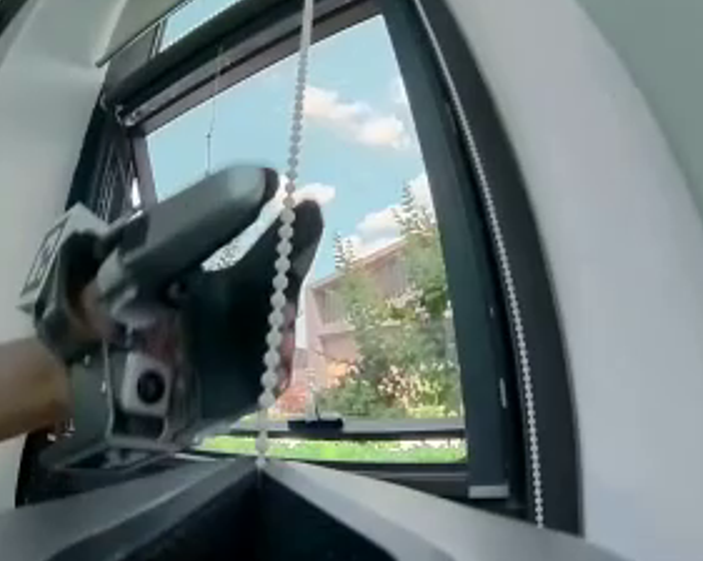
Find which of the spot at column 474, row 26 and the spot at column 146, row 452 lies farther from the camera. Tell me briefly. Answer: the spot at column 474, row 26
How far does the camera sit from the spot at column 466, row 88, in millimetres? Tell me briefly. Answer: About 359 mm from the camera.
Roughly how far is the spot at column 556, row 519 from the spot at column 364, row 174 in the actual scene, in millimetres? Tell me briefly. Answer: I'd say 502 mm.
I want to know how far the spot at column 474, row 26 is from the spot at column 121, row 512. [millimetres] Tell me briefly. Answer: I'd say 485 mm.
